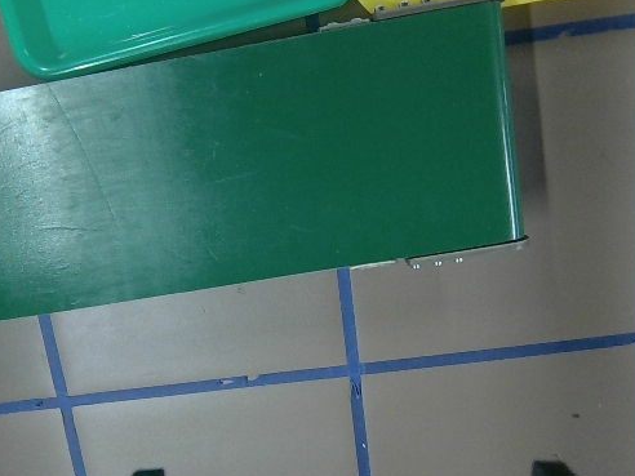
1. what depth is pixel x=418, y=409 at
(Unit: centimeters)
49.4 cm
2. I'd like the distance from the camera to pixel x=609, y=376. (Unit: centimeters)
48.6 cm
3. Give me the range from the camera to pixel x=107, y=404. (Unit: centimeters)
49.7 cm
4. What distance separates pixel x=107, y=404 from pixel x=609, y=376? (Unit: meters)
0.414 m
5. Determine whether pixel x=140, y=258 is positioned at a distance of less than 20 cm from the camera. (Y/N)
N
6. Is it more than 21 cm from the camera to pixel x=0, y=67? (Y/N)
Y
